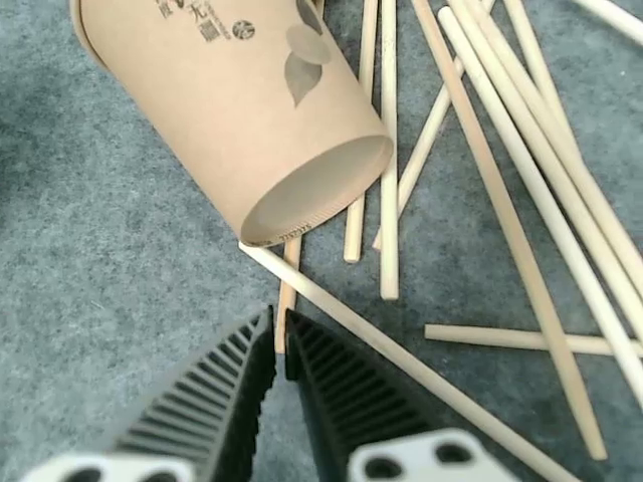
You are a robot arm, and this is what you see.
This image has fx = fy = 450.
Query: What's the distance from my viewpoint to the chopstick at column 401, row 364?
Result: Depth: 5.0 inches.
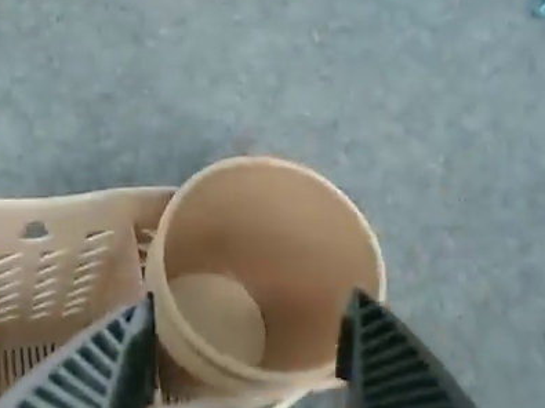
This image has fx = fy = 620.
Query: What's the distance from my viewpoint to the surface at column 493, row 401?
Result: Depth: 16.3 inches.
